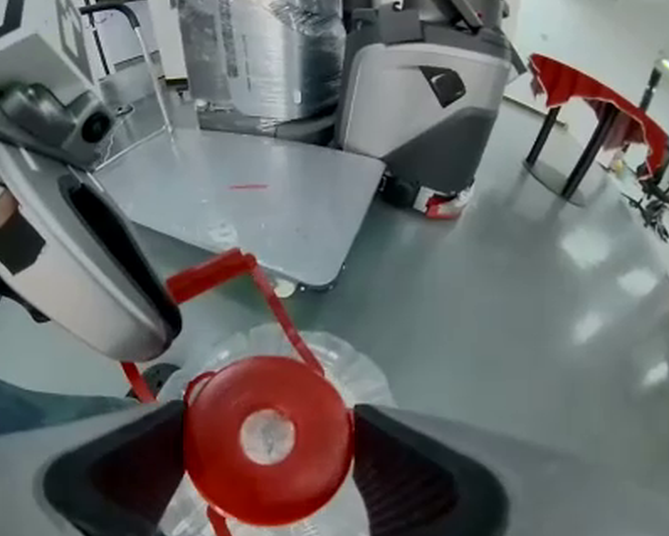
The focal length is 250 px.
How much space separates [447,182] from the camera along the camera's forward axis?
0.930m

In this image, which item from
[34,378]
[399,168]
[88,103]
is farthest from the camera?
[399,168]

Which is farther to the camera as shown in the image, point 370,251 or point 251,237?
point 370,251

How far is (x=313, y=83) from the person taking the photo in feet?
3.146

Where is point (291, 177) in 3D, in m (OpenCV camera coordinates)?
(-0.131, -0.299, 0.802)

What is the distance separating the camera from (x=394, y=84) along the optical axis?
0.767 metres

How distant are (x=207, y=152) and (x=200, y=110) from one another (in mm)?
430

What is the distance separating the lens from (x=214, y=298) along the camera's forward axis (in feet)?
2.224

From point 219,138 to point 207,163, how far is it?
0.817ft

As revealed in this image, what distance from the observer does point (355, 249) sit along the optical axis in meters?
0.901

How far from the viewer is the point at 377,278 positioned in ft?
2.745

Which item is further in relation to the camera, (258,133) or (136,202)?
(258,133)

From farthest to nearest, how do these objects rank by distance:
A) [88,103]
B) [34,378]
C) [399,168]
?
1. [399,168]
2. [34,378]
3. [88,103]

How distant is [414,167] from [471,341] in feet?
2.043

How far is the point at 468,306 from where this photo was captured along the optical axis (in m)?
0.827

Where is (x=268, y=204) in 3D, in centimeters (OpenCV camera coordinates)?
(-18.2, -18.4, 69.2)

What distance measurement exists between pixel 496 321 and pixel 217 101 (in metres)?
1.453

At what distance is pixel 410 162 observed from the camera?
92.7 centimetres

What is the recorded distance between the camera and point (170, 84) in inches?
106.41

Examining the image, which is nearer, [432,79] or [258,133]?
[432,79]

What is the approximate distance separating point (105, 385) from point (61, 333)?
0.915 feet

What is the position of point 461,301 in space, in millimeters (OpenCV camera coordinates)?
(421, 105, 835)

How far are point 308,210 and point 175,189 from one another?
453 mm
